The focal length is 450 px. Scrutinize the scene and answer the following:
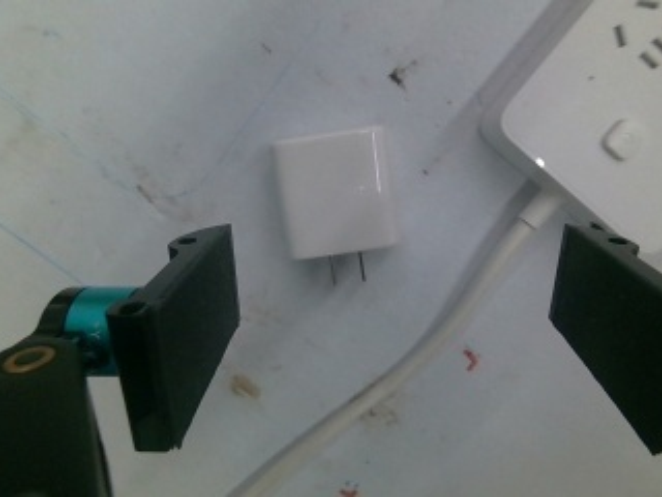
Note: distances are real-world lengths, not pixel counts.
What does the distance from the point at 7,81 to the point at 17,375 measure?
0.196m

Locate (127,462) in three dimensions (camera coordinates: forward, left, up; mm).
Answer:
(237, 105, -111)

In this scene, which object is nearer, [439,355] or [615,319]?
[615,319]

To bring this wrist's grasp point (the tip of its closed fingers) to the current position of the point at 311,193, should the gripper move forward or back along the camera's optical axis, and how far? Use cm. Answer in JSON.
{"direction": "forward", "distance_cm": 7.2}

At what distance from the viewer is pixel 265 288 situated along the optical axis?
0.214 metres

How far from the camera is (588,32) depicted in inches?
6.21

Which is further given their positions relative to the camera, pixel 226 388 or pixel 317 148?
pixel 226 388

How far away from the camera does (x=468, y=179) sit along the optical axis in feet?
0.647

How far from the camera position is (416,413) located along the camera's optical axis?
220 mm

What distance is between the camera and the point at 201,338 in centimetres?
9.1

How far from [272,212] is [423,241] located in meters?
0.070

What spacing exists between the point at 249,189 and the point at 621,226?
0.513ft

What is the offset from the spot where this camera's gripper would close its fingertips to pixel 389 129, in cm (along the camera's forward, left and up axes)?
(8.6, -1.0, 5.4)

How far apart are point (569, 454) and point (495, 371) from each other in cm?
6.0

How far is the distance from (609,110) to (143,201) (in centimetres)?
19.8

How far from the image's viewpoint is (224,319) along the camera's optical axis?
110 mm

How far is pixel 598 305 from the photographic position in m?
0.091

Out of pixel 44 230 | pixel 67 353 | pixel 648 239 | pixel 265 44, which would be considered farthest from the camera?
pixel 44 230

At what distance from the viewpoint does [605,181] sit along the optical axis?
166 mm

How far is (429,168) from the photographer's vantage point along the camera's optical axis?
7.79 inches

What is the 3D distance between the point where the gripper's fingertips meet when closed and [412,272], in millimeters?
99

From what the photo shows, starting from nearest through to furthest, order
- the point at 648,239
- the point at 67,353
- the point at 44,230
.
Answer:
1. the point at 67,353
2. the point at 648,239
3. the point at 44,230

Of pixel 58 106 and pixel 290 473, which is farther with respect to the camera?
pixel 290 473

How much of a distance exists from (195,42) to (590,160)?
16.9 centimetres

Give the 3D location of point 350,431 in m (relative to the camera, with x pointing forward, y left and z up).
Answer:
(0.225, -0.010, -0.092)

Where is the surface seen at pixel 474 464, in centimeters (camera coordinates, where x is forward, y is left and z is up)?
(22.3, -7.3, -11.0)

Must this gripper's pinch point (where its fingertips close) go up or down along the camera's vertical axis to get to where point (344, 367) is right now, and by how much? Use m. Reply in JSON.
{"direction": "down", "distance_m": 0.056}
